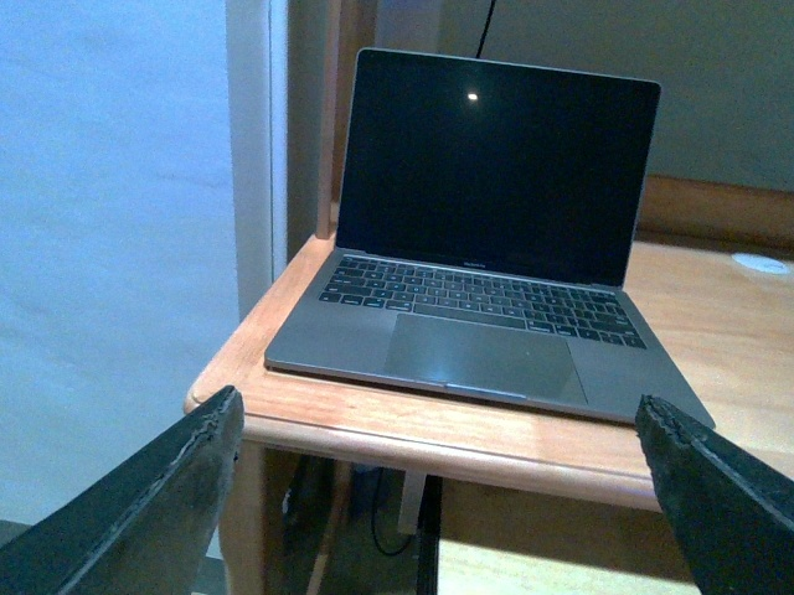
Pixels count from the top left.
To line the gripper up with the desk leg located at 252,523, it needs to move 0.11m left.
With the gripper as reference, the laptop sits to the right.
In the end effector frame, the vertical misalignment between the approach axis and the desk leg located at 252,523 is 0.25m down.
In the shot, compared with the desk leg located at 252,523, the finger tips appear higher.
